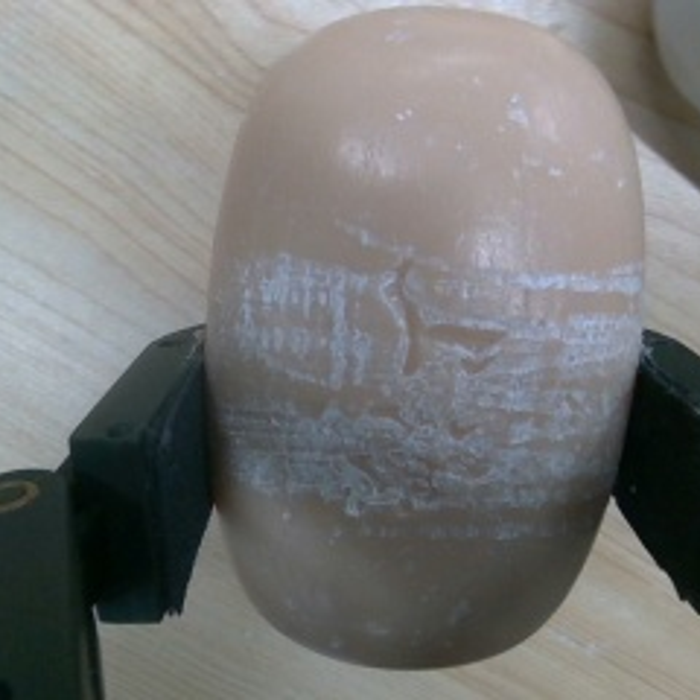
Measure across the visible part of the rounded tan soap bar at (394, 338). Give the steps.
Physical size ≈ 5.4 cm
Endpoints: (208, 338), (640, 338)
Size in pixels = 640 - 208 = 432 px
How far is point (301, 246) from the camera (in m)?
0.071
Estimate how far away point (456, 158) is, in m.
0.068
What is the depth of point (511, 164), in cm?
6.8
